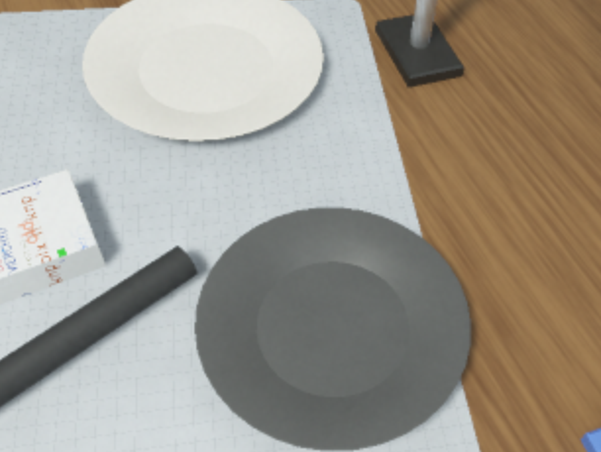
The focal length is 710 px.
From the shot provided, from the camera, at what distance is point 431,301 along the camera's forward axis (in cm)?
48.7

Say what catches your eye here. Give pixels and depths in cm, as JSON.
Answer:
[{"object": "box", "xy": [30, 238], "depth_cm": 49.6}, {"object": "plate", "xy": [332, 329], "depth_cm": 48.2}]

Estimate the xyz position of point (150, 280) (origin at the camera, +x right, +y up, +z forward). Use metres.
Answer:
(-0.100, -0.037, 0.482)

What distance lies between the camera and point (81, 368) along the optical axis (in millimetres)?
470

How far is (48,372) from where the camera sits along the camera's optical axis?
1.494 feet

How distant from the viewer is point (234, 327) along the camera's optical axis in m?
0.477

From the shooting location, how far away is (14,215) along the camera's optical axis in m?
0.508

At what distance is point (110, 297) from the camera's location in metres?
0.473

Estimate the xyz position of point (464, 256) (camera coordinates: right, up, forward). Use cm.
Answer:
(12.4, -2.3, 52.4)

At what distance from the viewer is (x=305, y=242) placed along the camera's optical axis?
1.698 ft

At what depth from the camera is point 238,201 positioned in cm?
55.4
